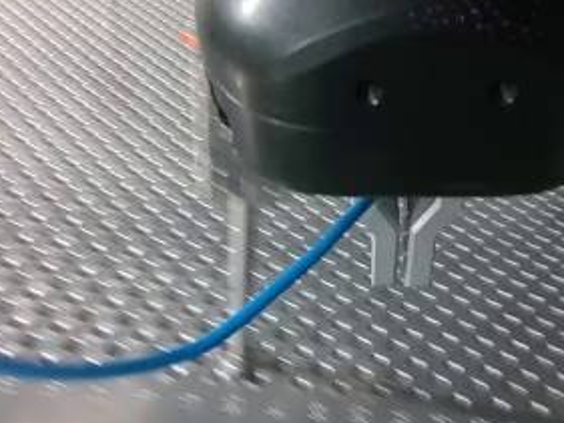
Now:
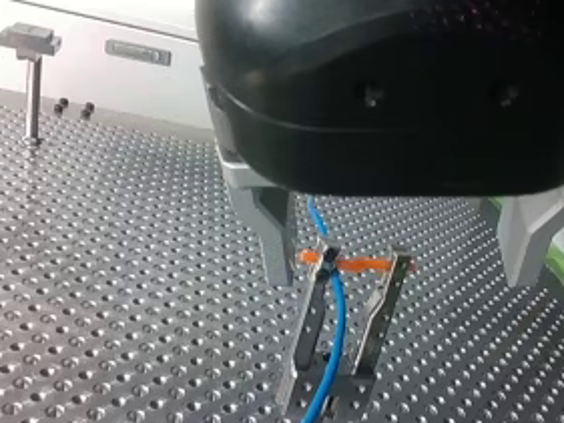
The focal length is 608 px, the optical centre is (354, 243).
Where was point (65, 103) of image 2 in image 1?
out of view
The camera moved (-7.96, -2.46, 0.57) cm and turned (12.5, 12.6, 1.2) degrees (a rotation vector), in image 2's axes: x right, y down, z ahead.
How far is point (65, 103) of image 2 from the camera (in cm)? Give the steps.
In image 1: out of view, so can't triangulate
Depth by eye ~ 74.1 cm
